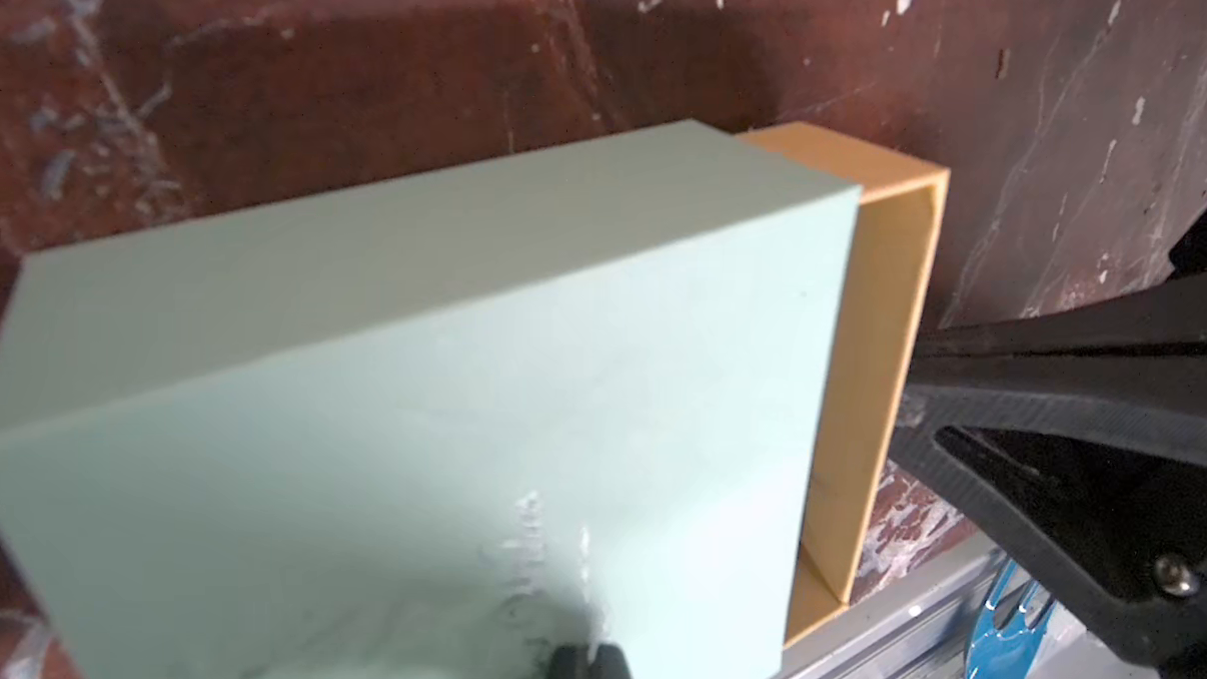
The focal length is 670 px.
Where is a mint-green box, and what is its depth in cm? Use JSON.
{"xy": [358, 433], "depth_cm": 6.3}
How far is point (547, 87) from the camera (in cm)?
9.7
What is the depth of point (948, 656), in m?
0.29
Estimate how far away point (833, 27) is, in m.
0.12
